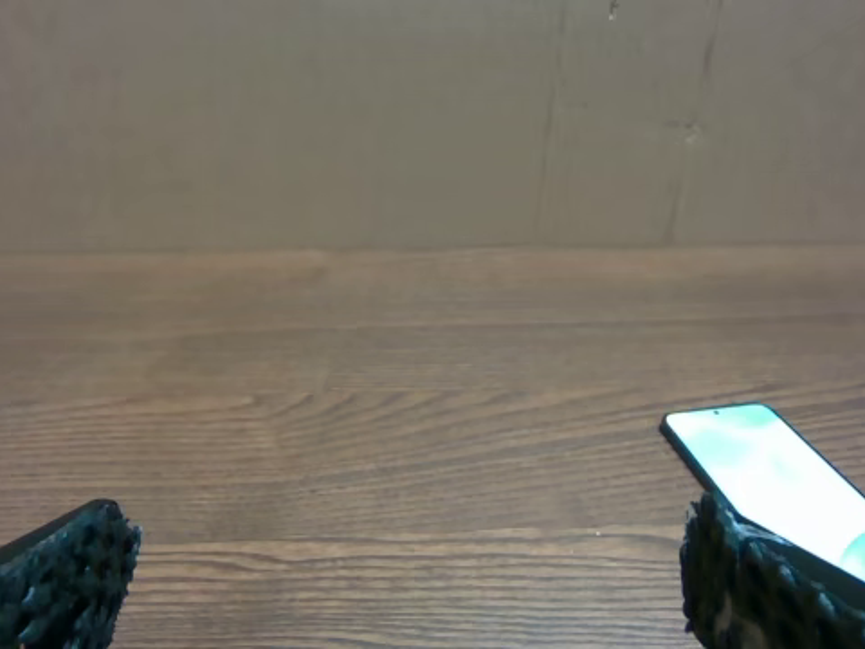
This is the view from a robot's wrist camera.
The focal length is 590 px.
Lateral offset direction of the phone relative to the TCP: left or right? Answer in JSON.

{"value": "right"}

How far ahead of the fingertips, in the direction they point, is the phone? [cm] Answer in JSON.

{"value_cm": 19.9}

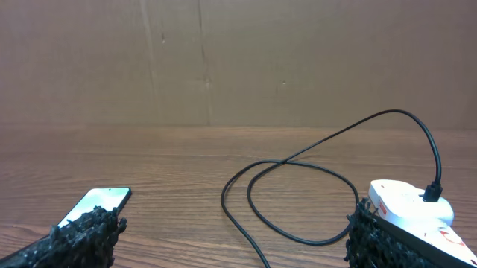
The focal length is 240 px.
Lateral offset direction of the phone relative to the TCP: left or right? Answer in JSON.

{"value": "left"}

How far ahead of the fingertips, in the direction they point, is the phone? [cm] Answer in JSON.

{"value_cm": 24.0}

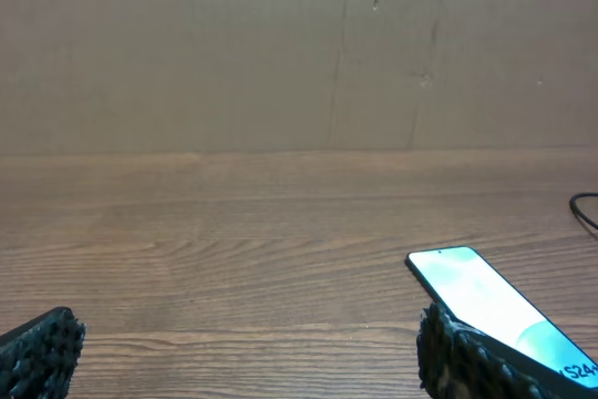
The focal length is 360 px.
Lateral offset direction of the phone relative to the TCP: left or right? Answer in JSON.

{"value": "right"}

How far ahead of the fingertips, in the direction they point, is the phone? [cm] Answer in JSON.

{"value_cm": 19.7}

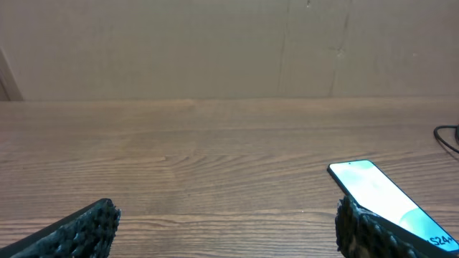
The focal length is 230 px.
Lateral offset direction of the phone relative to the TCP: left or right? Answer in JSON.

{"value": "right"}

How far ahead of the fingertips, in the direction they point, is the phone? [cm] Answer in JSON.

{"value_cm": 19.6}

